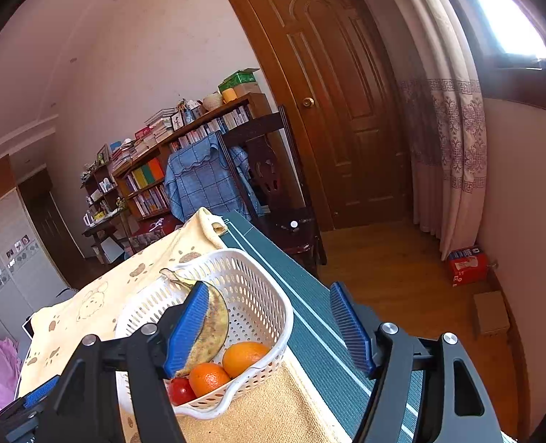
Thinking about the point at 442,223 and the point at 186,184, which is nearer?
the point at 442,223

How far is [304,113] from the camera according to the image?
51.37 inches

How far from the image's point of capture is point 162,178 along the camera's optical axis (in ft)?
5.528

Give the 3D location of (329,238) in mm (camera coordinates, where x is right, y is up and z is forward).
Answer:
(406, -120, 1571)

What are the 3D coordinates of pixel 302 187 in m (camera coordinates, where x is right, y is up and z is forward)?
(0.155, 0.184, 1.172)

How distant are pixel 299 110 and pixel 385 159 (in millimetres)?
641

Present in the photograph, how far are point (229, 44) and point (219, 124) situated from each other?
0.627 meters

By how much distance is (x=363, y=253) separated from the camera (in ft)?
4.239

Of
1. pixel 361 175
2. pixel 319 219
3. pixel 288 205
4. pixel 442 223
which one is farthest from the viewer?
pixel 319 219

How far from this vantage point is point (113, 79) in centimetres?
150.3

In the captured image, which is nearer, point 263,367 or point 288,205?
point 263,367

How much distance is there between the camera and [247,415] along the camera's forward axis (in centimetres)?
13.2

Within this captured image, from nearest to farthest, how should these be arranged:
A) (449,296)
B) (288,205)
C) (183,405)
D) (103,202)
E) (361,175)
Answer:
(183,405)
(449,296)
(288,205)
(361,175)
(103,202)

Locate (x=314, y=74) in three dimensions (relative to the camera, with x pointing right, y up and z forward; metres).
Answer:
(0.263, 0.924, 1.152)

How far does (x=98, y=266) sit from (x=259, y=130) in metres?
3.739

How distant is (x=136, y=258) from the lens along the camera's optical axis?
0.457m

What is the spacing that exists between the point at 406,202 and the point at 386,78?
2.776ft

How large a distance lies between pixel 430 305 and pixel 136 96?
263.6cm

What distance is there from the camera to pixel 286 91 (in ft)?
4.140

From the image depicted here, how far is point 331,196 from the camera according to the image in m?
1.539

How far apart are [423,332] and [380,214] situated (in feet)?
3.088

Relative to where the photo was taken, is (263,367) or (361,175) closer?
(263,367)

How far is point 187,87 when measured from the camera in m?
1.394
